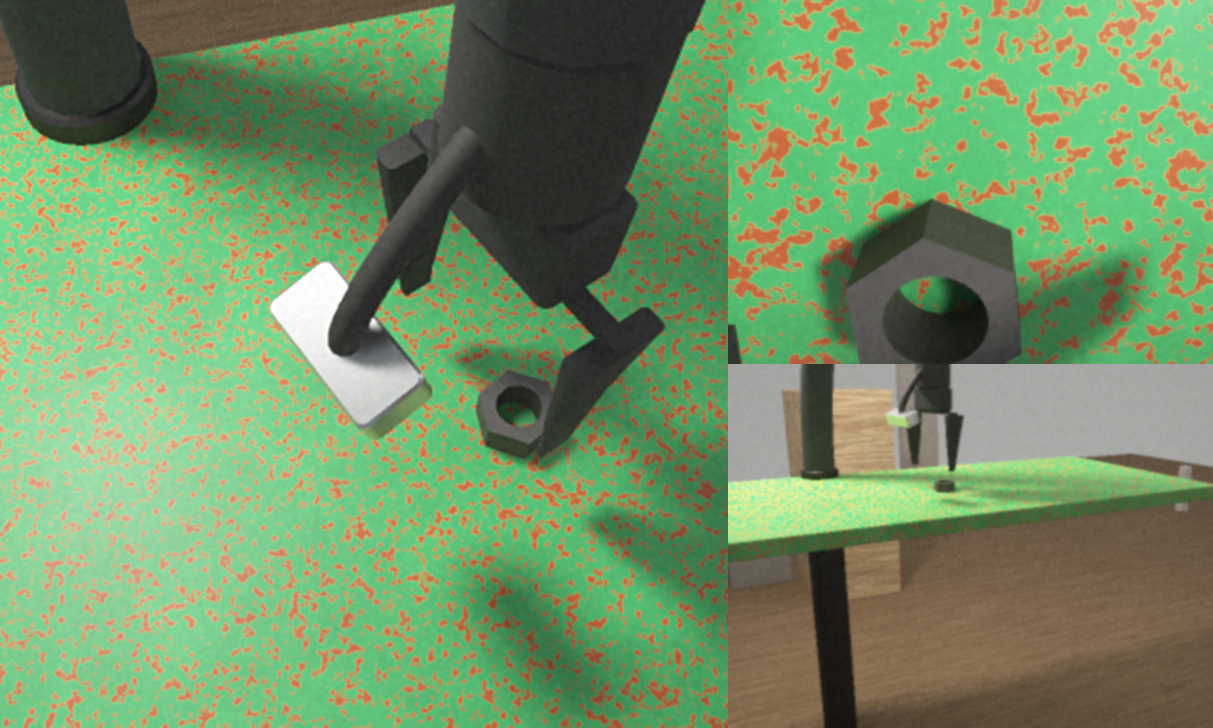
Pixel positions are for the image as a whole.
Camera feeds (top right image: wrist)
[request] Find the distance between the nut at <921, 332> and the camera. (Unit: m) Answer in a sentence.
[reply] Along the camera's viewing axis, the nut at <921, 332> is 0.164 m out.
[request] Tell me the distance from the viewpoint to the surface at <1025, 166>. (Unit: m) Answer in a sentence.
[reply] The surface at <1025, 166> sits 0.154 m from the camera.
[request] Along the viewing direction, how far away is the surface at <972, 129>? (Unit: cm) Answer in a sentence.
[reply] The surface at <972, 129> lies at roughly 15.1 cm from the camera.
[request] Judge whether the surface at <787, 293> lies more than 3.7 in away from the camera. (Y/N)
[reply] Y
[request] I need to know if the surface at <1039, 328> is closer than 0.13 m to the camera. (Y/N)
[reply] N
